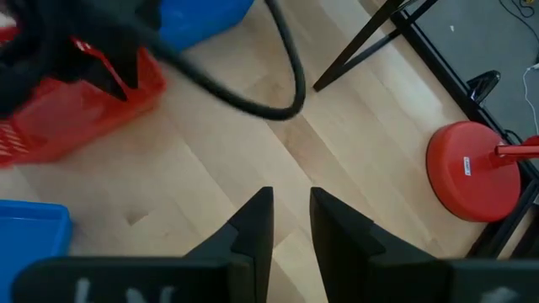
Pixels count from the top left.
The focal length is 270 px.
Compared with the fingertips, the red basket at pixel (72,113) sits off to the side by 9 inches to the left.
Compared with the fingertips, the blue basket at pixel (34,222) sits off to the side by 9 inches to the left.
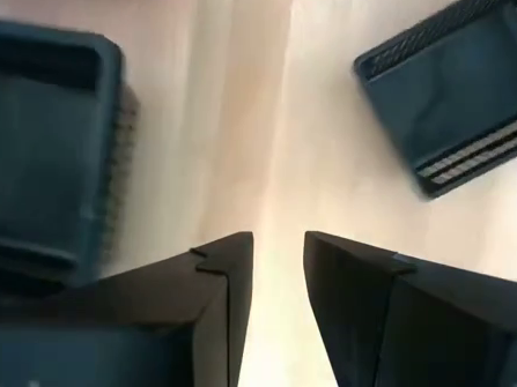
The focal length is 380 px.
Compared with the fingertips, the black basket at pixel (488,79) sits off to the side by 7 inches to the right.
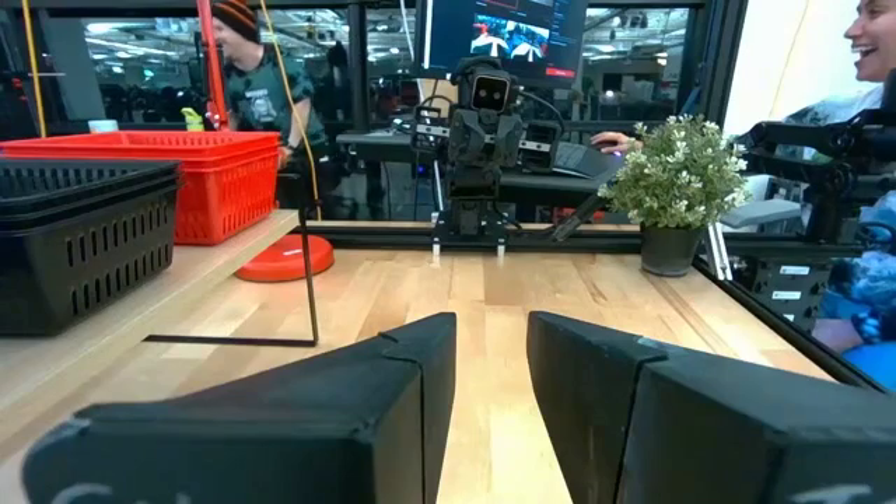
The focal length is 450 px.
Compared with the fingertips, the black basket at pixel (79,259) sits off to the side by 7 inches to the left.
